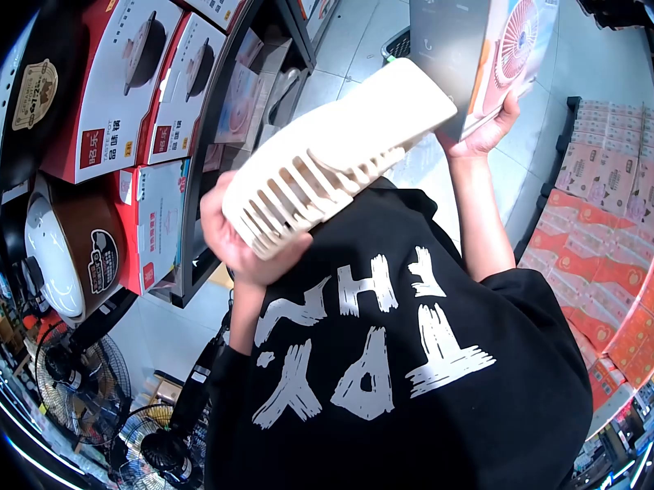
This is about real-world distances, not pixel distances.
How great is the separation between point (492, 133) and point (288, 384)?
1.140ft

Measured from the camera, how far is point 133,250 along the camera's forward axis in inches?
12.72

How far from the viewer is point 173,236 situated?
1.406 feet

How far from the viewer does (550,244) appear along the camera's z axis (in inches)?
40.66

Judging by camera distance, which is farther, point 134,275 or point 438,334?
point 134,275

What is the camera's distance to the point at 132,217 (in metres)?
0.301

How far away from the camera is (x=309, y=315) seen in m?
0.256

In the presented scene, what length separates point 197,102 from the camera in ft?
1.104

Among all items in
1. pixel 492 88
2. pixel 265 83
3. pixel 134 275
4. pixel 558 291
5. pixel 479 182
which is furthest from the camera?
pixel 558 291

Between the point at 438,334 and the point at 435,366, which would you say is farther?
the point at 438,334

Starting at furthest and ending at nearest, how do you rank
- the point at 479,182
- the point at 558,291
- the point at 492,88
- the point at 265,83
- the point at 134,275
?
the point at 558,291 → the point at 265,83 → the point at 134,275 → the point at 479,182 → the point at 492,88

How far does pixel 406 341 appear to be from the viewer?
0.643ft

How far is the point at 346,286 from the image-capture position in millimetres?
274

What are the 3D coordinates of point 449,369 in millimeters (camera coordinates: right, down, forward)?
(92, 96, 158)

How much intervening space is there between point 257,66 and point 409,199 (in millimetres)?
627

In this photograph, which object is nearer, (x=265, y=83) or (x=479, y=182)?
(x=479, y=182)

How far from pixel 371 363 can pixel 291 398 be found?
0.243ft

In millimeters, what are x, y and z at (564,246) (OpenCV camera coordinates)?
(1290, 5, 919)

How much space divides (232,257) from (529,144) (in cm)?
182.6

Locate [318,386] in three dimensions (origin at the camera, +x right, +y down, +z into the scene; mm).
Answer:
(-9, 115, 182)

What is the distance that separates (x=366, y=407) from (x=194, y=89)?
1.543 ft

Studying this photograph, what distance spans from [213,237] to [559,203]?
1692mm

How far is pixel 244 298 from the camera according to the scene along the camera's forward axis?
0.938 feet
